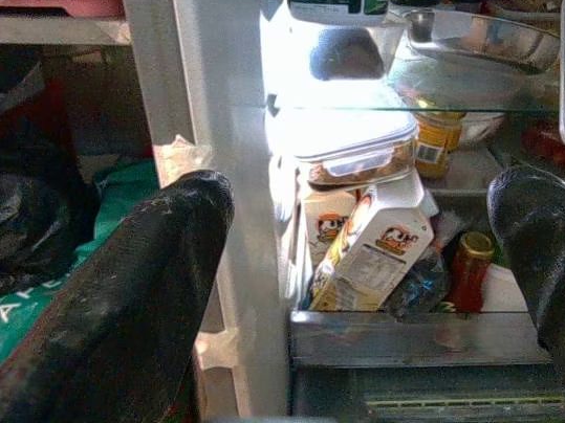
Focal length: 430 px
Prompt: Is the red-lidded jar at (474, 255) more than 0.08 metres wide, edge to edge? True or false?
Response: False

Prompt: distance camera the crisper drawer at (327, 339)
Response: 0.494 metres

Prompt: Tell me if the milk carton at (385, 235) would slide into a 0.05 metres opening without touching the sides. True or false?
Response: False

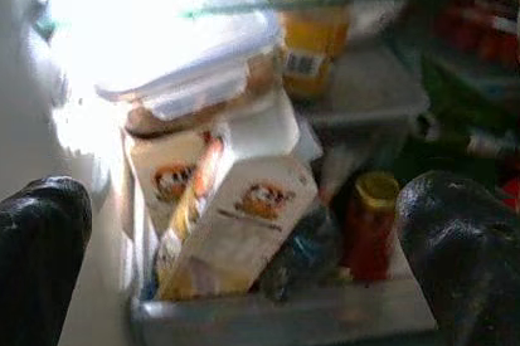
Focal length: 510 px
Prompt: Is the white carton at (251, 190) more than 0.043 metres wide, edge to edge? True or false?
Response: True

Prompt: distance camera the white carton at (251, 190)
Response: 0.354 metres

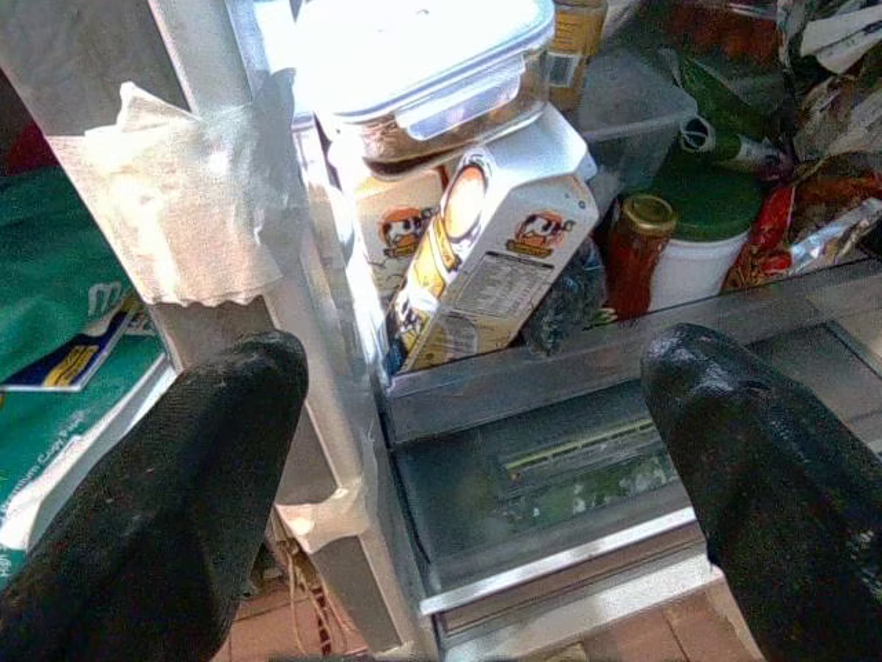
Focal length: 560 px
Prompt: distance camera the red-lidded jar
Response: 0.379 metres

